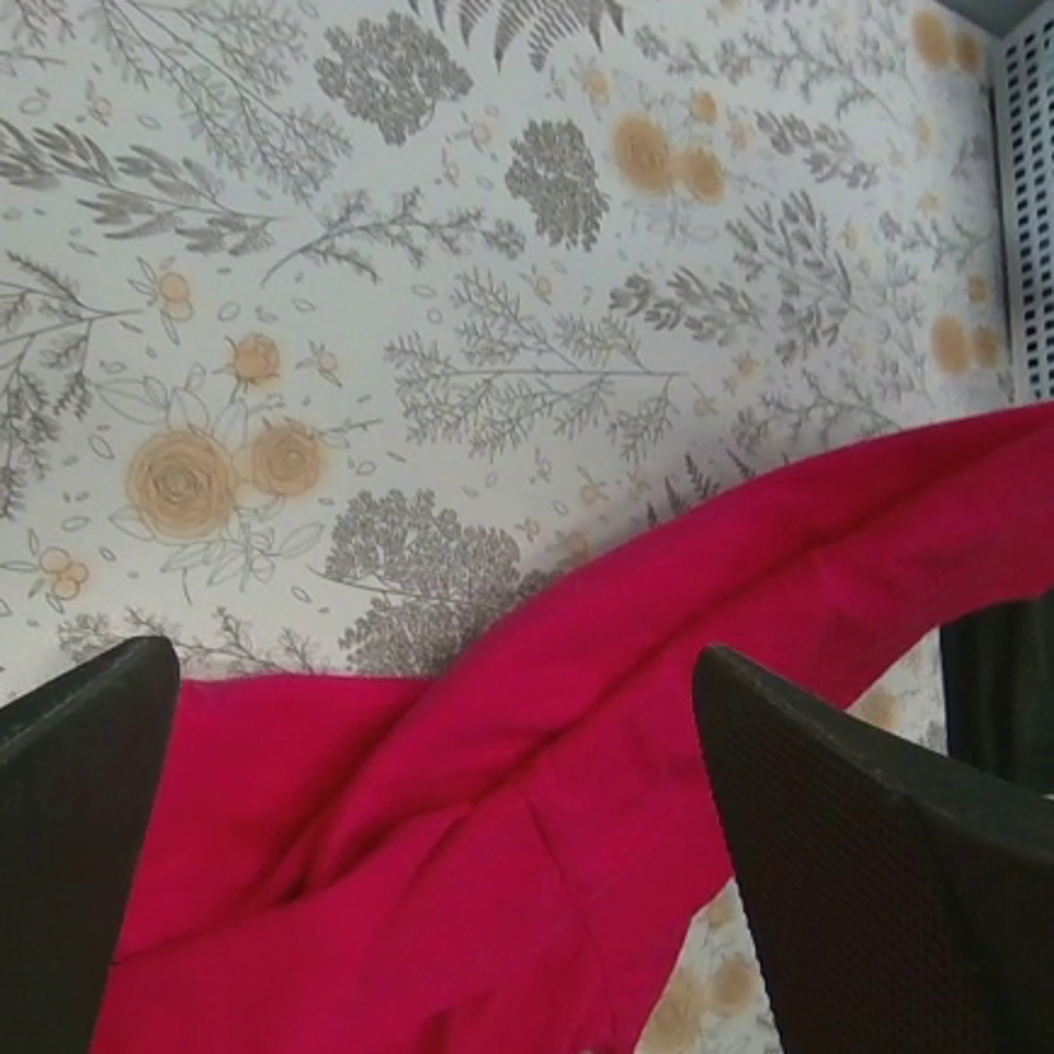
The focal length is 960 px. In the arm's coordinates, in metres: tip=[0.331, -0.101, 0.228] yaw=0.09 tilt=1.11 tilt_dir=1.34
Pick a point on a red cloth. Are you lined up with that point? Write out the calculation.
Red cloth: pixel (418, 892)
Spot straight below the gripper: (104, 668)
Gap right in the image ≈ 0.109 m
Gap up in the image ≈ -0.081 m
Image right, in the arm's axes = (cos(yaw), sin(yaw)) = (cos(0.09), sin(0.09)) = (0.996, 0.090)
Image up, in the arm's axes = (-sin(yaw), cos(yaw)) = (-0.090, 0.996)
Move = gap right * image right + gap up * image up = 0.109 * (0.996, 0.090) + (-0.081) * (-0.090, 0.996) = (0.116, -0.071) m
Target = tip + move = (0.331, -0.101) + (0.116, -0.071) = (0.447, -0.172) m
Distance to move = sqrt(0.116^2 + (-0.071)^2) = 0.136 m
Lined up (within 0.02 m)? 0.136 >= 0.02, so no
